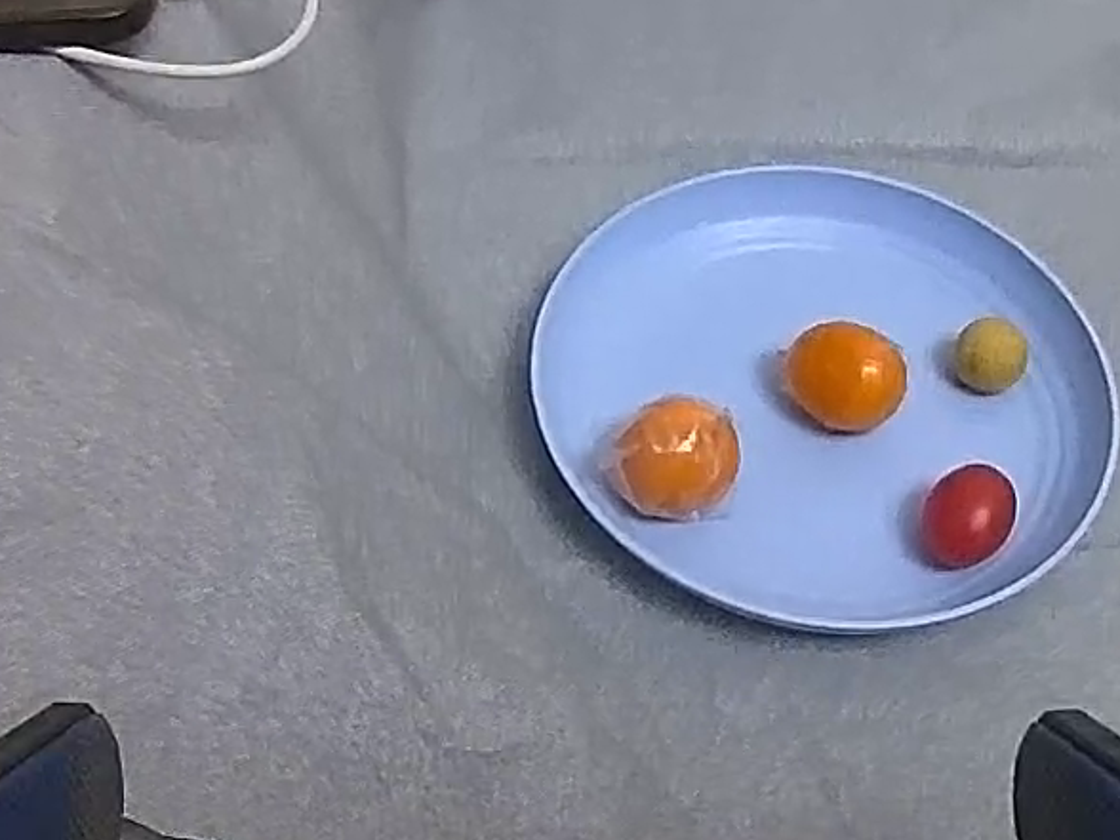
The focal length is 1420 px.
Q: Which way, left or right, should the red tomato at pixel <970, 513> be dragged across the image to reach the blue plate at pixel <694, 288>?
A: left
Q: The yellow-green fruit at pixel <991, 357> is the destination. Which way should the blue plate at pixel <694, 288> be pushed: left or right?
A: right
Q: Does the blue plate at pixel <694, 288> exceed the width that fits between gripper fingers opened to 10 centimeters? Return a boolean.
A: true
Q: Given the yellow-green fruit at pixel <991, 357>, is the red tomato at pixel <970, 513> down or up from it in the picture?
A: down
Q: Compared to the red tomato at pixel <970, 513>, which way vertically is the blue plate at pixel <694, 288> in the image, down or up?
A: up
